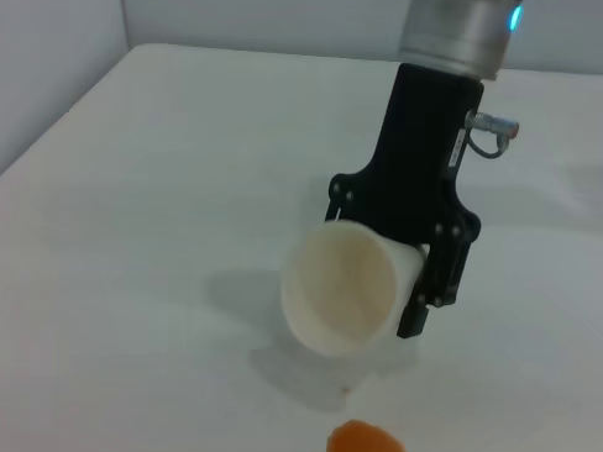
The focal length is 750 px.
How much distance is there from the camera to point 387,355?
46.4cm

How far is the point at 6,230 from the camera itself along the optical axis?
56.7 cm

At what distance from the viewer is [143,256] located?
54.5 cm

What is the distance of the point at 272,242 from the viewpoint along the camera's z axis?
1.848 ft

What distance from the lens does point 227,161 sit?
0.669 meters

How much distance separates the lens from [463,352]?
0.468 m

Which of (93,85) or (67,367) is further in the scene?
(93,85)

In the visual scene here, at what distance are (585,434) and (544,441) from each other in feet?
0.081

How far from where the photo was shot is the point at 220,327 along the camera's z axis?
1.578 ft

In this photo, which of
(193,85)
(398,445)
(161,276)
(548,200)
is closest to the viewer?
(398,445)

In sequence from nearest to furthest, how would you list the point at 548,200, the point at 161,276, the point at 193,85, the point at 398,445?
the point at 398,445 < the point at 161,276 < the point at 548,200 < the point at 193,85

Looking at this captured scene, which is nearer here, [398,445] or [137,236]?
[398,445]

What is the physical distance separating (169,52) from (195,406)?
55.7cm

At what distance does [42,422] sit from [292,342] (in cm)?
15.3

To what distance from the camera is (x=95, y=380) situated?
0.439 metres

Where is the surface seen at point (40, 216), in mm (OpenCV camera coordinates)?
(-202, -7, 585)

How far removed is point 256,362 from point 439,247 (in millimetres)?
133

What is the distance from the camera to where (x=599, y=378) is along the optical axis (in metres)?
0.454

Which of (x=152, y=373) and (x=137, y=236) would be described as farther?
(x=137, y=236)

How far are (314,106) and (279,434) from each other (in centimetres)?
43.1

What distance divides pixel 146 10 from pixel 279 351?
0.549m

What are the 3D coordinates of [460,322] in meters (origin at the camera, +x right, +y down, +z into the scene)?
(0.104, 0.064, 0.492)

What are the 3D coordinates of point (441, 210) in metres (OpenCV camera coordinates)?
(0.075, -0.008, 0.405)
